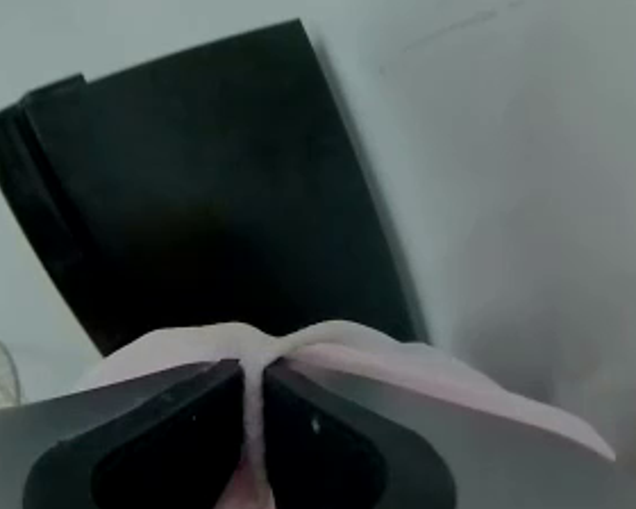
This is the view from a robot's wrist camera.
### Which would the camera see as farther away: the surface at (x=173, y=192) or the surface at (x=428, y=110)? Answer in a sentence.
The surface at (x=428, y=110) is further away.

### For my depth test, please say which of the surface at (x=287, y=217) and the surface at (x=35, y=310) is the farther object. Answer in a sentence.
I think the surface at (x=35, y=310).

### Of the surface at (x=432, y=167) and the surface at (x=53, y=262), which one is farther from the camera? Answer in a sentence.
The surface at (x=432, y=167) is deeper.

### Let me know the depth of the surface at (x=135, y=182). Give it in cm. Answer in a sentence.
The camera is 28cm from the surface at (x=135, y=182).

